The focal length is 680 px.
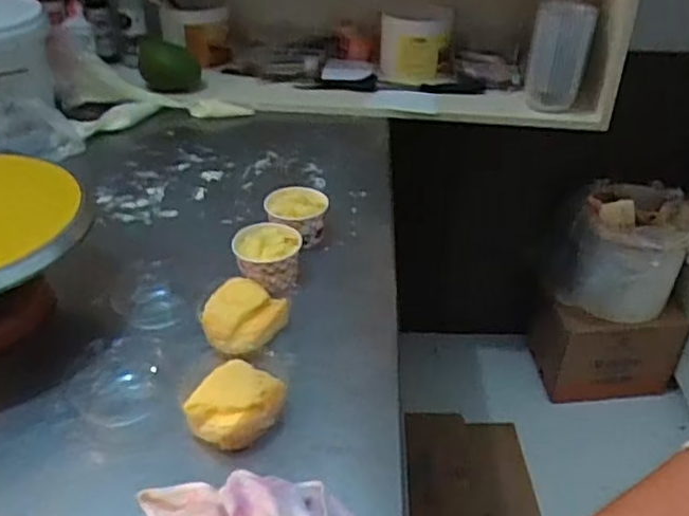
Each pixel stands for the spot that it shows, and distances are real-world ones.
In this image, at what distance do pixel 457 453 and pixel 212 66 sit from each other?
1.051 m

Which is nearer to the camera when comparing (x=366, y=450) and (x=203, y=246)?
(x=366, y=450)

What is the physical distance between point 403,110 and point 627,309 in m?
0.808

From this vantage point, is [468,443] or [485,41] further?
[468,443]

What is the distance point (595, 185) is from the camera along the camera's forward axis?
1807 mm

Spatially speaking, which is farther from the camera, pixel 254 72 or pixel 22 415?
pixel 254 72

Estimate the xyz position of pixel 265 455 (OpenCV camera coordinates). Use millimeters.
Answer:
(-70, 176, 608)

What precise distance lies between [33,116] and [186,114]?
24.3 cm

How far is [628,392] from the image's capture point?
6.027 ft

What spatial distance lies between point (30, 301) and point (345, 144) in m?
0.568

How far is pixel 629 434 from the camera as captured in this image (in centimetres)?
174.6

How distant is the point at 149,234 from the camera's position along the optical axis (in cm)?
90.8

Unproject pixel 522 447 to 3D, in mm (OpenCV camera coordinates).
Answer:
(451, 482, 1717)

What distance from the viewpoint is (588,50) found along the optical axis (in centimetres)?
145.4

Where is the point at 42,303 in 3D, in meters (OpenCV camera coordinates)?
(-0.323, 0.049, 0.739)

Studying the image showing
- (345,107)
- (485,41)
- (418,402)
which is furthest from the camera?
(418,402)

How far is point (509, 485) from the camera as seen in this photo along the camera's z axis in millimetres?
1570

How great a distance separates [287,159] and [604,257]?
876 millimetres

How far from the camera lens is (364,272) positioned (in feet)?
2.856

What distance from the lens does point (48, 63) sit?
44.99 inches

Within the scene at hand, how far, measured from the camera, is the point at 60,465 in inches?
24.22

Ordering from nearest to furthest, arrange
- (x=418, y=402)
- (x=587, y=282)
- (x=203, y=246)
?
(x=203, y=246) < (x=587, y=282) < (x=418, y=402)

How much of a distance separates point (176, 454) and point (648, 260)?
127.0 centimetres
